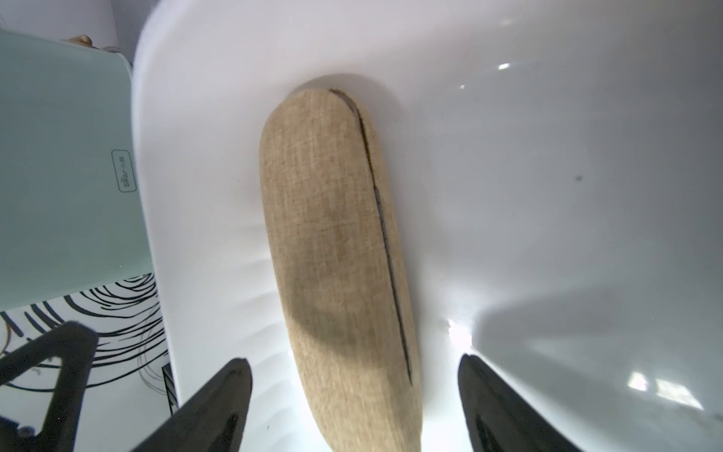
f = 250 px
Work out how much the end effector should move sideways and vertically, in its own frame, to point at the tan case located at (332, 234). Left by 0.009 m, up by 0.042 m
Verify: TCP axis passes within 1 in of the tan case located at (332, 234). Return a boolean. False
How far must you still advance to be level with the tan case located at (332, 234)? 0.023 m
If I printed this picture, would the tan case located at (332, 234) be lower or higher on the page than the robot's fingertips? Higher
